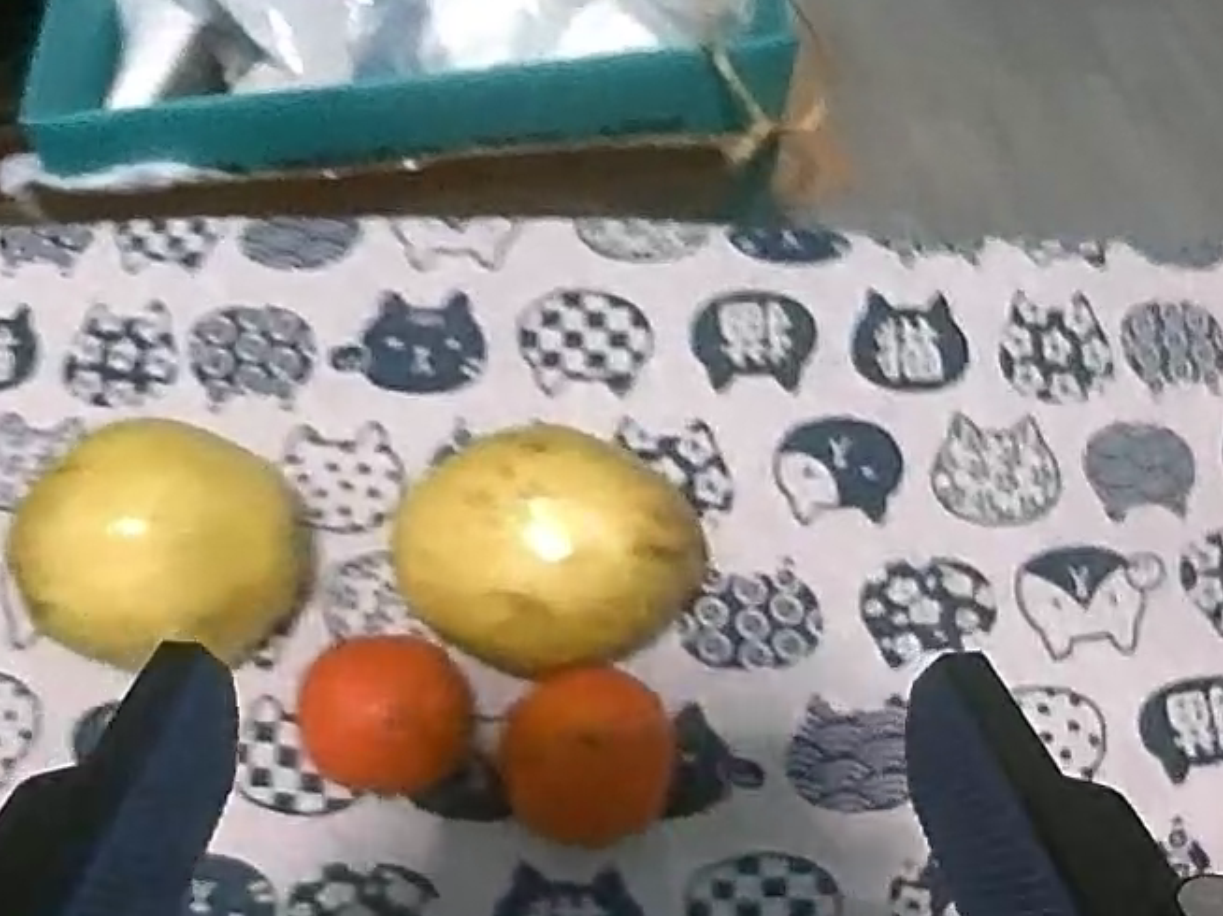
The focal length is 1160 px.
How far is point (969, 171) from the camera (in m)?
0.966
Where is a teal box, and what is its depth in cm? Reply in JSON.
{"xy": [629, 90], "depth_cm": 48.7}
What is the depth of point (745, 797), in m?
0.296
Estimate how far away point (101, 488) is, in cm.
27.8
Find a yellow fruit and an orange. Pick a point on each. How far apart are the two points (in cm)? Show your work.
Yellow fruit: at (545, 546), depth ≈ 27.8 cm
Orange: at (389, 715), depth ≈ 27.3 cm
Gap across the image ≈ 5.7 cm
Depth gap = 27.8 − 27.3 = 0.5 cm
Total distance = √(gap across the image² + depth gap²) = √(5.7² + 0.5²) = 5.7 cm
